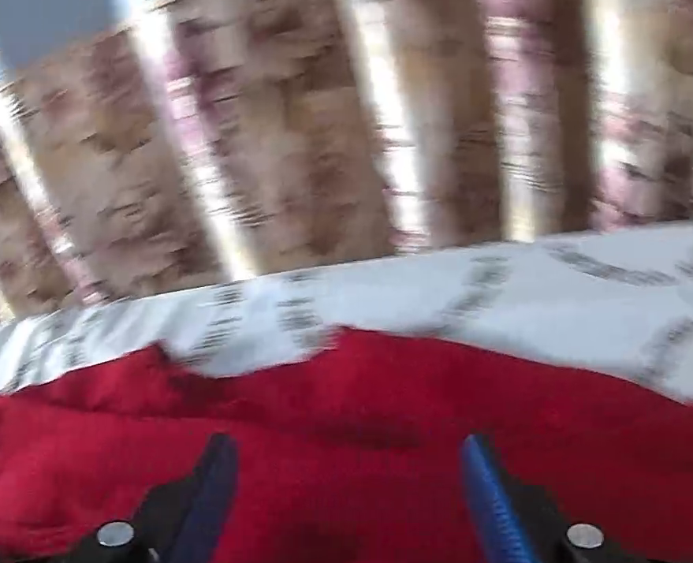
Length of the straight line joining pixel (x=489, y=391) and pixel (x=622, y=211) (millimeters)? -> 313 mm
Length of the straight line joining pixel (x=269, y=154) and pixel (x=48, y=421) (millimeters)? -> 326 mm
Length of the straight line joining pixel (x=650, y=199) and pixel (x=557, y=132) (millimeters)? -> 121 mm
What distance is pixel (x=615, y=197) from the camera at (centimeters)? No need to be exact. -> 43 cm
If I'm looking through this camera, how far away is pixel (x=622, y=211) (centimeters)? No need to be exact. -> 43 cm
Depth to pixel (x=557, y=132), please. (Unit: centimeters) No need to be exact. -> 41 cm
